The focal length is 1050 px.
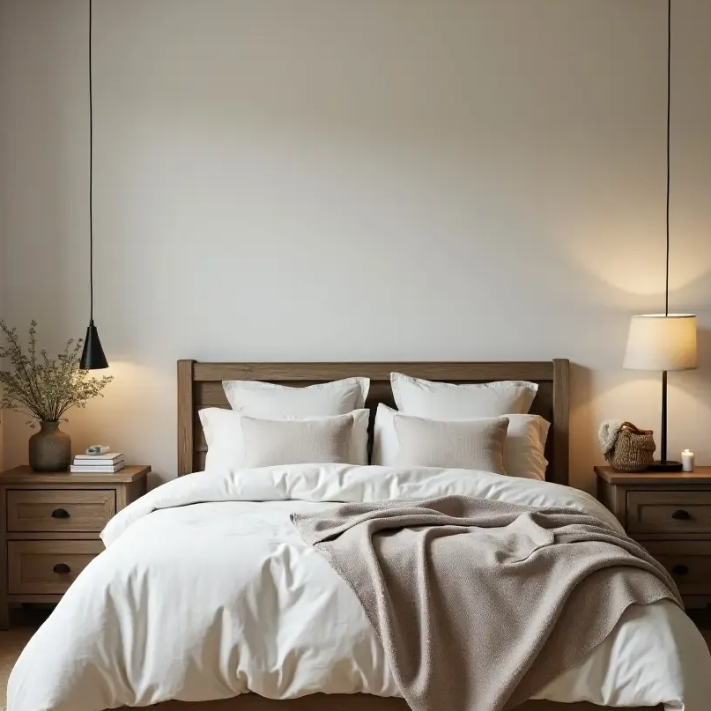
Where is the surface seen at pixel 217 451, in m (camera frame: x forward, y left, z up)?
(4.65, 0.62, -0.43)

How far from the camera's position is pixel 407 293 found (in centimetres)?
500

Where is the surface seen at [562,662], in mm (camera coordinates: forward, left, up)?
(2904, -578, -858)

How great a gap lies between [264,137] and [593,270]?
1.68 m

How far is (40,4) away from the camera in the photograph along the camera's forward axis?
5.00 meters

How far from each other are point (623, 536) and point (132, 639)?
65.4 inches

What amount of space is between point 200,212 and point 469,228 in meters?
1.28

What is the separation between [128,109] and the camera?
16.4 feet

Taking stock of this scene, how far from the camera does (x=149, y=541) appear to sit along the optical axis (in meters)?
3.24

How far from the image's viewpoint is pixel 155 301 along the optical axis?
502 centimetres

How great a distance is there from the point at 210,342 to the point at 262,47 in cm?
142

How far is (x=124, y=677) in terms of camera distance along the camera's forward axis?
295 centimetres

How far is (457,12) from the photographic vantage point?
16.3 feet

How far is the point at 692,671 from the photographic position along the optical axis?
114 inches

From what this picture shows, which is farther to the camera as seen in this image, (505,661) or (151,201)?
(151,201)

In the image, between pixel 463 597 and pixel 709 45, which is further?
pixel 709 45

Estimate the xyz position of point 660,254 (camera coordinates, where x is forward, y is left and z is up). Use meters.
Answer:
(4.99, -1.44, 0.48)

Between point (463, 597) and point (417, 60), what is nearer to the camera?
point (463, 597)

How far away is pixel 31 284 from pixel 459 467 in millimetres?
2253

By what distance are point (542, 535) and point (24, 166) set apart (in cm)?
315

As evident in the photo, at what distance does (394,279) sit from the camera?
5006mm
